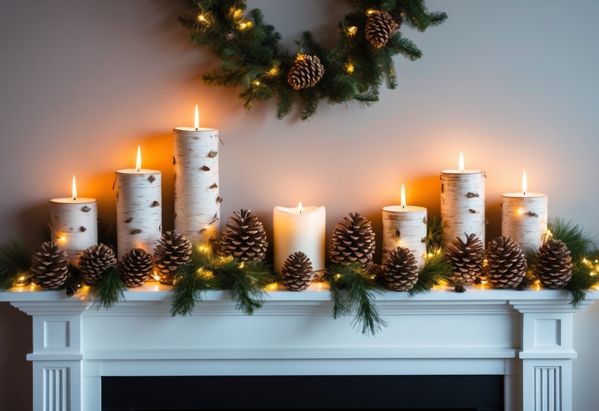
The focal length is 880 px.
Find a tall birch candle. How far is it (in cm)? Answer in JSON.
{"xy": [196, 182], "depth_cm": 154.5}
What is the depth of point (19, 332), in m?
1.632
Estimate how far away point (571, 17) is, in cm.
161.6
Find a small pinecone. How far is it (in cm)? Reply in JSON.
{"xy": [171, 255], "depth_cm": 149.2}
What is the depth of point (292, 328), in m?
1.542
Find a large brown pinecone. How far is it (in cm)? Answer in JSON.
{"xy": [504, 263], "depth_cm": 150.0}
